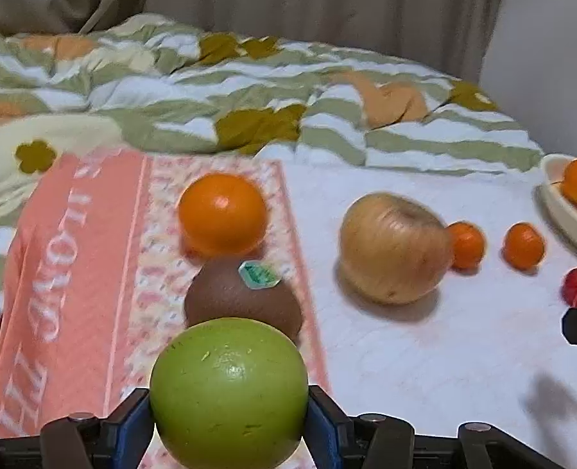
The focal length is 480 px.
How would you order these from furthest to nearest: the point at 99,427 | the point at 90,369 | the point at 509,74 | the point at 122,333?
the point at 509,74, the point at 122,333, the point at 90,369, the point at 99,427

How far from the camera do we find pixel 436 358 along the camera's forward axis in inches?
10.82

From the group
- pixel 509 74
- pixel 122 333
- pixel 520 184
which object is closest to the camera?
pixel 122 333

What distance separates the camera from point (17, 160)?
0.64m

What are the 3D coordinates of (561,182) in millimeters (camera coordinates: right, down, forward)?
(309, -66, 479)

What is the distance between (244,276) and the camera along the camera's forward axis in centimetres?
24.3

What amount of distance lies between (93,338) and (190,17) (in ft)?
4.45

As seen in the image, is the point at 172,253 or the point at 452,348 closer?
the point at 452,348

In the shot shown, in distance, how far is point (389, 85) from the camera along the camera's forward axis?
1.12 meters

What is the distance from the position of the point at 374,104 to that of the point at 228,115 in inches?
12.53

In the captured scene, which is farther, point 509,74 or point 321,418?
point 509,74

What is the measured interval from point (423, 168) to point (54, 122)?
0.65 metres

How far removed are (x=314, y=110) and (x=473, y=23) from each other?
0.91 meters

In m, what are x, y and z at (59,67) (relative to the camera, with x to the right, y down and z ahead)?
(-0.478, -0.375, 0.907)

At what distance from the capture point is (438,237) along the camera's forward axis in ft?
0.90

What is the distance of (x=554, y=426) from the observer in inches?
9.66

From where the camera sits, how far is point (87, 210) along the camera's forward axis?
318 millimetres

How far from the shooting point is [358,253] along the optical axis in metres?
0.28

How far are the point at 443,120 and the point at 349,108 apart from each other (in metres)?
0.27

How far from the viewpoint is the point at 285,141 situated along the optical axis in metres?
0.76

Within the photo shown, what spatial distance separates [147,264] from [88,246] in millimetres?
42

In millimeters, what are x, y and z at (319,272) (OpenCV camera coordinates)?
(20, 25, 317)

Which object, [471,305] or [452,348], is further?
[471,305]
